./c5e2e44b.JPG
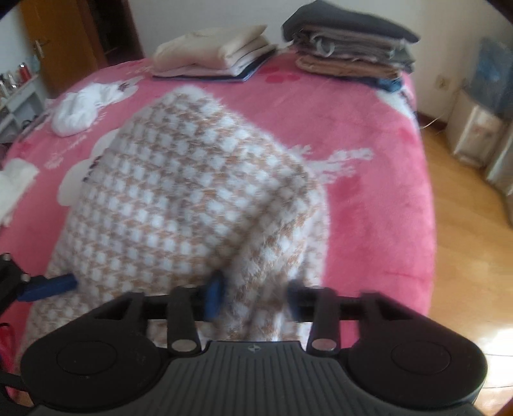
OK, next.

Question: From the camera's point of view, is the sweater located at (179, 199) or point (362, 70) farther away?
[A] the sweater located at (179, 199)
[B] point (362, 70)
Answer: [B]

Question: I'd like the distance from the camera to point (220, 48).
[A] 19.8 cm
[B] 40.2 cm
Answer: [B]

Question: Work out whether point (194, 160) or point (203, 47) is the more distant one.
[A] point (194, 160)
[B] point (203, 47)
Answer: [B]

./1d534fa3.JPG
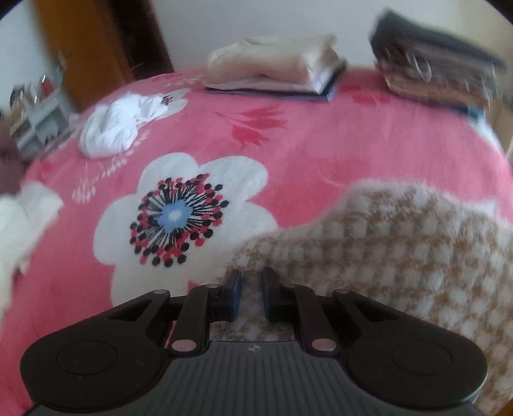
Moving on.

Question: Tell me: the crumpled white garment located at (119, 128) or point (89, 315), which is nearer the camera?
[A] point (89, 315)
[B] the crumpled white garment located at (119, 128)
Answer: [A]

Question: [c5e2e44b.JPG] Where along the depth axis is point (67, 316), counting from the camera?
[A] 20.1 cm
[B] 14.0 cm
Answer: [B]

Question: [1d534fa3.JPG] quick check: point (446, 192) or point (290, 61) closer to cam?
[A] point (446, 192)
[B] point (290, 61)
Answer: [A]

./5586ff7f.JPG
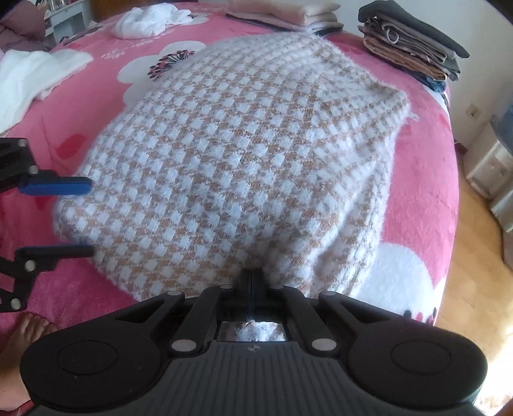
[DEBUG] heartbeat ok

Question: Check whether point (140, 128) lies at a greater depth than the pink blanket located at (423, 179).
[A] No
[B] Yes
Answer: [A]

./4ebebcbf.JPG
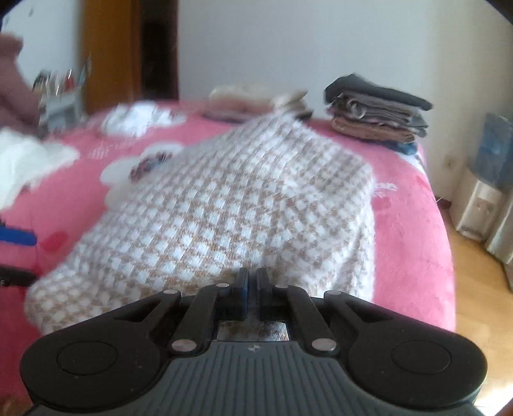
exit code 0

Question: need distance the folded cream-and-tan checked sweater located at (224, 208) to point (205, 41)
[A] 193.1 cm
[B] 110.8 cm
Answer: [A]

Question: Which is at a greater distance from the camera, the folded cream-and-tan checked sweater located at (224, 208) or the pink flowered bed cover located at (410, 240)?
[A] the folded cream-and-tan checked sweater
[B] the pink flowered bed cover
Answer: [B]

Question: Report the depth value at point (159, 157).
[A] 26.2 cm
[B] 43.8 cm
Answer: [B]

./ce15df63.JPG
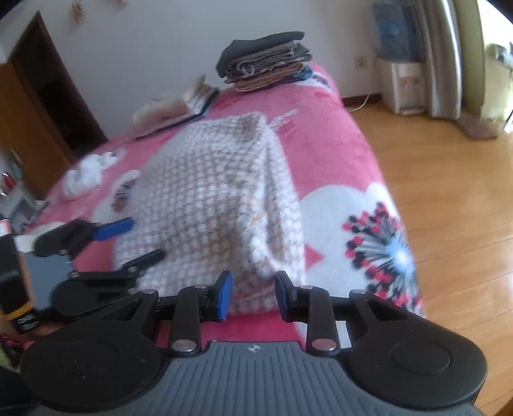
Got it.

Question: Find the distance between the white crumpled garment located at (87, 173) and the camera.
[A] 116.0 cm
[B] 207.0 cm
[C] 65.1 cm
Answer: [C]

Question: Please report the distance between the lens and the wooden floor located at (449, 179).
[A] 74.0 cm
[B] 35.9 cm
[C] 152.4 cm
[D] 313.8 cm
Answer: [A]

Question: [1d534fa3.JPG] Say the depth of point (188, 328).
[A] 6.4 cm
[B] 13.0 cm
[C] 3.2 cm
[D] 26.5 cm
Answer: [A]

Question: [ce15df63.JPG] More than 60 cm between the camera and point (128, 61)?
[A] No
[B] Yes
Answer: [B]

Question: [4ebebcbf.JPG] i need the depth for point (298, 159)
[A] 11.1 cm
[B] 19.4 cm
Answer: [B]

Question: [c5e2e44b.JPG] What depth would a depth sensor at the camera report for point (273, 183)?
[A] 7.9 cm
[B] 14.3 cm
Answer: [B]

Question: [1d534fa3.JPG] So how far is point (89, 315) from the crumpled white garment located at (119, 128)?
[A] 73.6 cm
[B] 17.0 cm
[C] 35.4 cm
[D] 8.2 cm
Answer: [C]

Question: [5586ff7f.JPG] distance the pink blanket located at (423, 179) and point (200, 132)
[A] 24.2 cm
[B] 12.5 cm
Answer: [A]

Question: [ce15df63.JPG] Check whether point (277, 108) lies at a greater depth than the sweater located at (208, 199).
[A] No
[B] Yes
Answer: [B]

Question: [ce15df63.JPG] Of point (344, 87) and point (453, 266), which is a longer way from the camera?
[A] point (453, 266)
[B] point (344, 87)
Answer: [B]

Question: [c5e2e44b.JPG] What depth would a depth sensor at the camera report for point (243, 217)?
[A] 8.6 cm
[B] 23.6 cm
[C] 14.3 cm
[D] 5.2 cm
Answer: [C]

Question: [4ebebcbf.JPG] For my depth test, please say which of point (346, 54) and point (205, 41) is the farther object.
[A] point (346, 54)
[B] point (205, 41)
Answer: [B]

